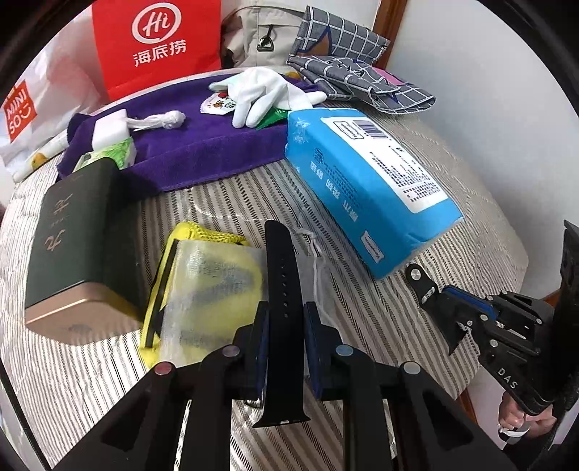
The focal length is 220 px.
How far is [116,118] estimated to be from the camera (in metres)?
0.191

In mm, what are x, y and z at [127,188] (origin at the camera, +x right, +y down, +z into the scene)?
(-134, -53, 149)

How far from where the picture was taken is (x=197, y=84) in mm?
252

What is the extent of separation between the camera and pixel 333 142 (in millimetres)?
152

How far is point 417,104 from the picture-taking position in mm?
313

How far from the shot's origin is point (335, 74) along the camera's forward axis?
26.0 cm

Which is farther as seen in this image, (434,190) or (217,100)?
(217,100)

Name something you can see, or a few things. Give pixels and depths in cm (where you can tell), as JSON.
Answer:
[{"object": "dark green box", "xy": [72, 239]}, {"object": "yellow mesh bag", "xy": [202, 235]}, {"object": "gauzy white pouch", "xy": [217, 290], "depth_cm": 12.4}, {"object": "long black watch strap", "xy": [280, 261], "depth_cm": 14.0}, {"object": "purple towel", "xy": [202, 145], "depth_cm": 16.5}, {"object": "white glove", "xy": [260, 94], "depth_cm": 21.1}]

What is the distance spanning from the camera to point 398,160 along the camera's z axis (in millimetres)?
154

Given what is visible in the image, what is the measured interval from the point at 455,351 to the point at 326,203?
0.606 feet

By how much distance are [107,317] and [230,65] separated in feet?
1.643

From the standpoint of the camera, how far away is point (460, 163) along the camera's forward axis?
0.315m

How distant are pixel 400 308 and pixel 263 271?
0.113 metres

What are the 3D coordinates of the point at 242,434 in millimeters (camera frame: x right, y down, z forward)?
(-28, 117, 104)

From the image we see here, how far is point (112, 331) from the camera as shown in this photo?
0.108m

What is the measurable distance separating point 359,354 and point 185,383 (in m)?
0.064

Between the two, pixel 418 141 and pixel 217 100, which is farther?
pixel 418 141

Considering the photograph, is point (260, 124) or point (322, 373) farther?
point (260, 124)
